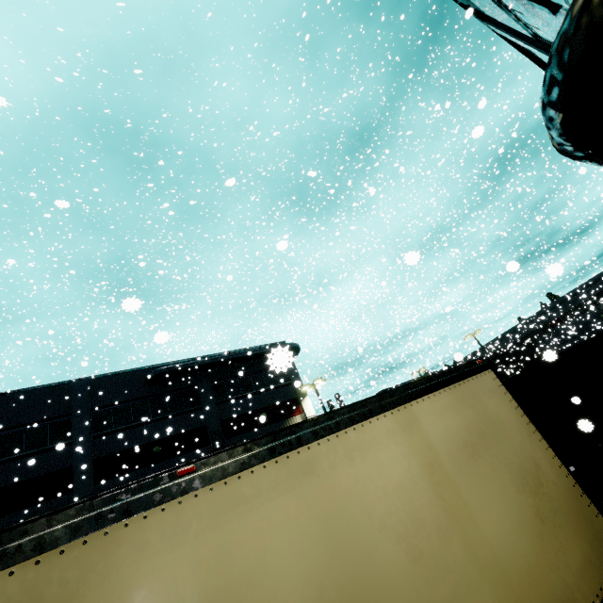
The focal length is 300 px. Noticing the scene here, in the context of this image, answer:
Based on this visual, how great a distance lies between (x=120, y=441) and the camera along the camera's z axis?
19.9 meters

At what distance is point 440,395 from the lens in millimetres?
4105

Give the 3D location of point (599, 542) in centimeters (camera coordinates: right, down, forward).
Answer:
(360, 291, 364)

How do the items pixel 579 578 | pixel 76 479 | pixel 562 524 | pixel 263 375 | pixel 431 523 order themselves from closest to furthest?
pixel 431 523
pixel 579 578
pixel 562 524
pixel 76 479
pixel 263 375

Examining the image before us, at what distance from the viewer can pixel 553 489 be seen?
12.7ft

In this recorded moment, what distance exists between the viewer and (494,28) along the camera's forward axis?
469 inches

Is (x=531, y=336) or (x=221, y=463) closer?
(x=221, y=463)

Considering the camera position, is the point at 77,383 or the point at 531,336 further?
the point at 531,336

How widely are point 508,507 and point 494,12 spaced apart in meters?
14.9

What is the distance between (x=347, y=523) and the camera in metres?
2.70

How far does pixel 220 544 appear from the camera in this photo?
2.27m

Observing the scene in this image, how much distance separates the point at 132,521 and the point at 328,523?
5.14 ft

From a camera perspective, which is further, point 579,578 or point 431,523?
point 579,578

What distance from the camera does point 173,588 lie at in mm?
2039

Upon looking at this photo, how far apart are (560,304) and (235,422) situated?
55.2m

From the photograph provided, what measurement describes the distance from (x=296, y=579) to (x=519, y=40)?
16.6 meters

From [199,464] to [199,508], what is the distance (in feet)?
1.03

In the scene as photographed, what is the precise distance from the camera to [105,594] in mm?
1909

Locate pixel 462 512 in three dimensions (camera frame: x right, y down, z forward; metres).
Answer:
(1.70, 2.23, 3.19)

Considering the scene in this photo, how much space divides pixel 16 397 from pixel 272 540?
25.0 m

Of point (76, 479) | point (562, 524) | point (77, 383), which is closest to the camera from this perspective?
point (562, 524)

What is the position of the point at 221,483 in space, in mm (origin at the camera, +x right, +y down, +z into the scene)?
(-663, 1518, 2510)

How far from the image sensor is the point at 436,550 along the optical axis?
112 inches
